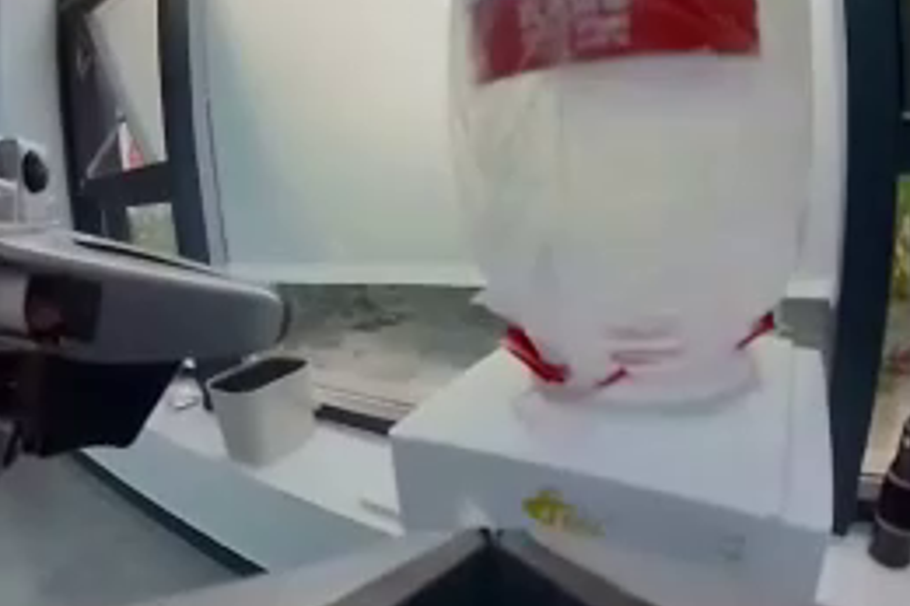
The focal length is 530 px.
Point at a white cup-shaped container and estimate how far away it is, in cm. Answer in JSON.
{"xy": [253, 404], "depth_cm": 110.0}
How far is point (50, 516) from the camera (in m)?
1.468
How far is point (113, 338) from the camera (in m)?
0.146
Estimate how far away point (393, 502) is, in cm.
98.6
